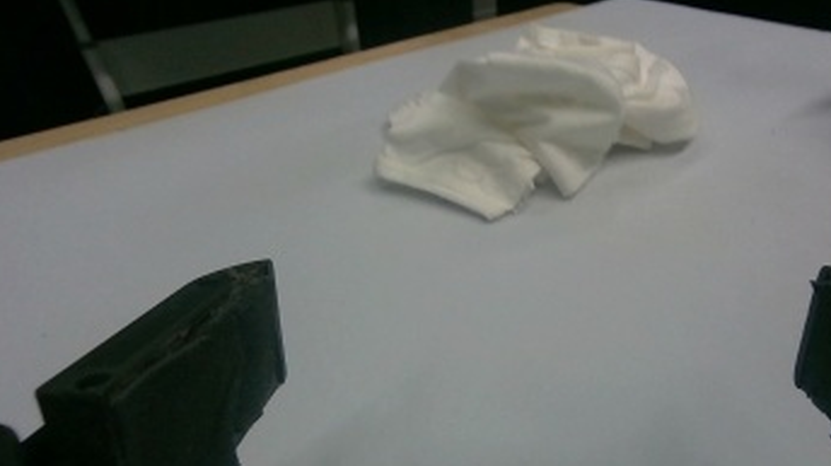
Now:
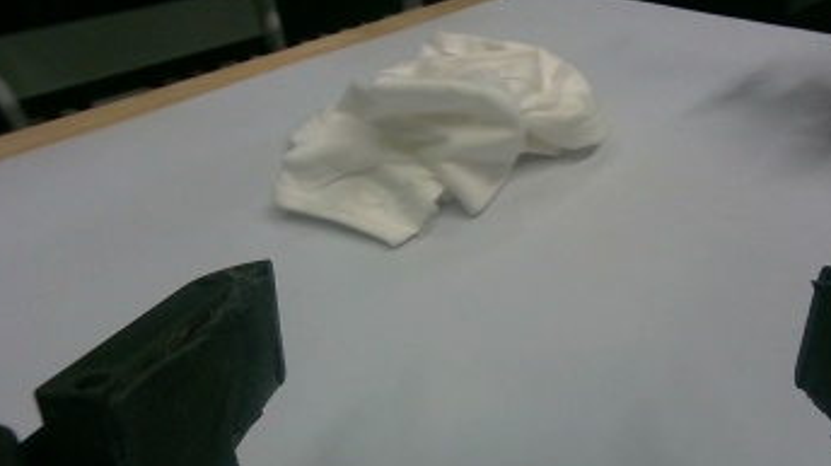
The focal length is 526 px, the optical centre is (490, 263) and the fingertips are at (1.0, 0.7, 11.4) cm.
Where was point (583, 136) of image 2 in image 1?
[677, 130]
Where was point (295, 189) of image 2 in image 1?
[397, 162]
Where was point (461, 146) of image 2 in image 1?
[561, 127]
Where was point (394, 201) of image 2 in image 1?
[492, 178]
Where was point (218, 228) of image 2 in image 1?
[321, 195]
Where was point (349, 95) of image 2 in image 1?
[453, 75]
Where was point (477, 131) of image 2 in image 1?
[577, 114]
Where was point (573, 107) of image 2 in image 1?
[670, 99]
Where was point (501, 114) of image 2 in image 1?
[603, 97]
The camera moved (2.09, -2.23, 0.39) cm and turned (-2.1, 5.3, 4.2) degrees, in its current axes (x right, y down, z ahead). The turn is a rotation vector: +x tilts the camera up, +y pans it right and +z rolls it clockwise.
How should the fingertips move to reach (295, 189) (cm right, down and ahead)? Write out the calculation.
Match in image 1: (397, 162)
Lens distortion: small
With the camera's turn undone = (397, 162) rotated by (2.1, -5.3, -4.2) degrees = (337, 149)
Parallax in x = 337 − 295 = 42 px
Pixels from centre = 337 − 490 = -153 px
Depth = (focal length × move right − pixels from centre × move ahead) ÷ parallax = (526 × 2.09 − (-153) × 0.39) ÷ 42 = (1099.34 − (-59.67)) ÷ 42 = 1159.01 ÷ 42 = 27.6 cm
Right of the camera = (x − centre x) × depth ÷ focal length = (295 − 490) × 27.6 ÷ 526 = -10.2 cm
Down from the camera = (y − centre y) × depth ÷ focal length = (189 − 263) × 27.6 ÷ 526 = -3.9 cm
From the fingertips = (right, down, depth) − fingertips = (-10.2, -3.9, 27.6) − (1.0, 0.7, 11.4) = (-11.2, -4.6, 16.2) cm
Between the fingers? no
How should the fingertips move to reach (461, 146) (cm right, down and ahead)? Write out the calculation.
Match in image 1: (561, 127)
Lens distortion: small
With the camera's turn undone = (561, 127) rotated by (2.1, -5.3, -4.2) degrees = (502, 104)
Parallax in y = 104 − 146 = -42 px
Pixels from centre = 104 − 263 = -159 px
Depth = (focal length × move down − pixels from centre × move ahead) ÷ parallax = (526 × (-2.23) − (-159) × 0.39) ÷ (-42) = (-1172.98 − (-62.01)) ÷ (-42) = -1110.97 ÷ (-42) = 26.5 cm
Right of the camera = (x − centre x) × depth ÷ focal length = (461 − 490) × 26.5 ÷ 526 = -1.5 cm
Down from the camera = (y − centre y) × depth ÷ focal length = (146 − 263) × 26.5 ÷ 526 = -5.9 cm
From the fingertips = (right, down, depth) − fingertips = (-1.5, -5.9, 26.5) − (1.0, 0.7, 11.4) = (-2.5, -6.6, 15.1) cm
Between the fingers? no
